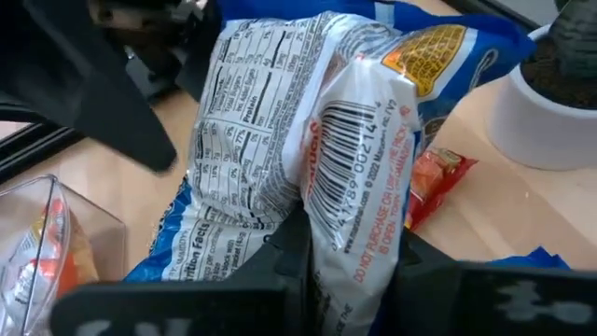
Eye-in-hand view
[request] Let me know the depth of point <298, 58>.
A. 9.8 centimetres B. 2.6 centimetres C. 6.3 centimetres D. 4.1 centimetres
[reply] A
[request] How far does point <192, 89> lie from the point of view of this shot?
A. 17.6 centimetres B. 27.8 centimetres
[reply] A
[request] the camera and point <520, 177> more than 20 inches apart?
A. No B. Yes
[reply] A
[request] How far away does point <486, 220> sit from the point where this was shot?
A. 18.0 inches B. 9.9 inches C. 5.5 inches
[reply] B
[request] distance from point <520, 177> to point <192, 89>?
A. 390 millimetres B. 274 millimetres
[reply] B
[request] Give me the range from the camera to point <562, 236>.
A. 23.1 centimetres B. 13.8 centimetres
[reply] A
